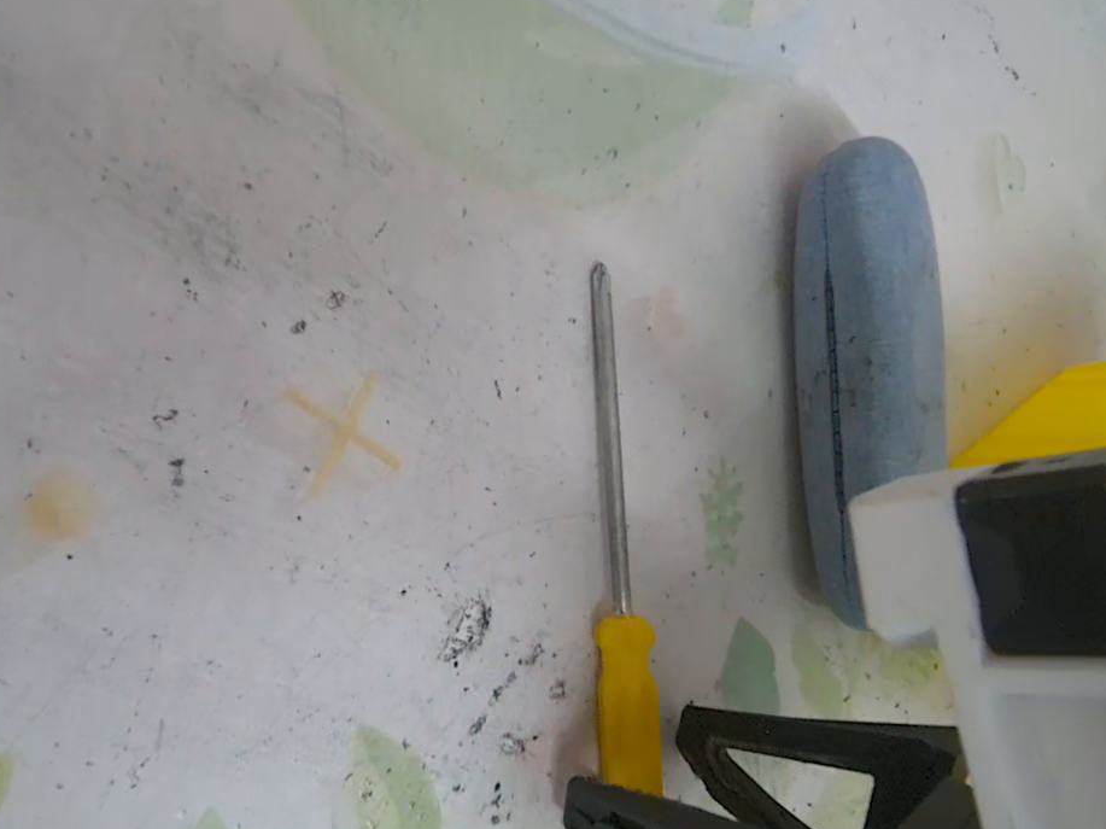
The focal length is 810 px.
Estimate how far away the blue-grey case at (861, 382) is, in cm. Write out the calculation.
True size ≈ 5.3 cm
Edges: (792, 385), (945, 379)
Size in the image = √((945 - 792)² + (385 - 379)²) = 153 px
Distance from the camera = focal length × true size / size in the image = 810 × 5.3 / 153 = 28.1 cm
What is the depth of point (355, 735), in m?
0.20
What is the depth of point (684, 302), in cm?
26.3
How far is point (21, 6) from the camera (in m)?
0.16
